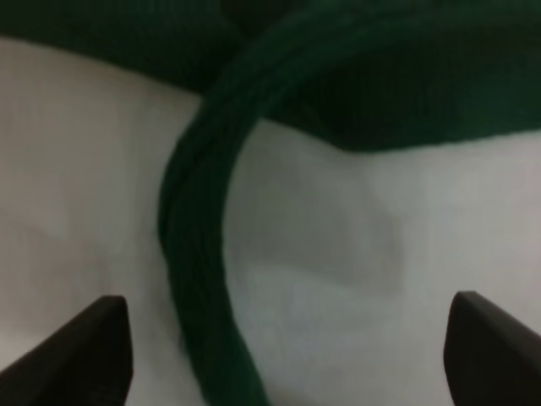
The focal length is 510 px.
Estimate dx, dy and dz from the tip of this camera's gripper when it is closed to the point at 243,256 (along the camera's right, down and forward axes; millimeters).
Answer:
(-12, -16, 17)

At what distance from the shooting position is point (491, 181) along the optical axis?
0.14 meters

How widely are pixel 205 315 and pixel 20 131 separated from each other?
6.7 cm

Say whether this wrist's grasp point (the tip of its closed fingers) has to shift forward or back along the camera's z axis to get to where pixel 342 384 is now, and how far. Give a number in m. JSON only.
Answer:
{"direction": "forward", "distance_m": 0.027}

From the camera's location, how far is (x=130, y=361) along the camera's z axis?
0.403 feet

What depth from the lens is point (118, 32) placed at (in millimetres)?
122

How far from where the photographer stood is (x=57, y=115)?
0.13 metres

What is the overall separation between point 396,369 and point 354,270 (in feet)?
0.11

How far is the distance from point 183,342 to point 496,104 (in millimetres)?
105

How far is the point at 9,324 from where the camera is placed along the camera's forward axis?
5.53 inches

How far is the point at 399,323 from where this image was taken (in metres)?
0.15

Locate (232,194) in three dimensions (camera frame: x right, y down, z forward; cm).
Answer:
(-1.1, -0.3, 13.6)

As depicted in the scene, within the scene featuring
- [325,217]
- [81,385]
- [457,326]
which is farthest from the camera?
[325,217]

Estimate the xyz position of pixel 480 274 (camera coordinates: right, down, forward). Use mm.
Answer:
(57, 19, 144)

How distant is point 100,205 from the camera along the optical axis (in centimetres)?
13.5

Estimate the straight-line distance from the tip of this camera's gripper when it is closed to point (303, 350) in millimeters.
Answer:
27

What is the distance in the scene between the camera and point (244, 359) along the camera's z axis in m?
0.15

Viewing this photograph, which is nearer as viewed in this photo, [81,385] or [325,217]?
[81,385]

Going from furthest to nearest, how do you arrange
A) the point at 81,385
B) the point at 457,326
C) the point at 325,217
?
the point at 325,217 > the point at 457,326 > the point at 81,385

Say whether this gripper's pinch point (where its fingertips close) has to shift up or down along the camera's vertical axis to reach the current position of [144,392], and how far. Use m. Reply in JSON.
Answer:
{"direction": "down", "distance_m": 0.024}

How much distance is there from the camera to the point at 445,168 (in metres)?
0.14

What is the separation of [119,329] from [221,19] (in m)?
0.07

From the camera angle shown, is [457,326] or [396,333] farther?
[396,333]

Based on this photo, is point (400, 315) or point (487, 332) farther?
point (400, 315)

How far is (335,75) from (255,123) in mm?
23

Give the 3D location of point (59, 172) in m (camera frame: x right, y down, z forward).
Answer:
(-0.055, -0.009, 0.132)

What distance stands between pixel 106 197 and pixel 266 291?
5.0 cm
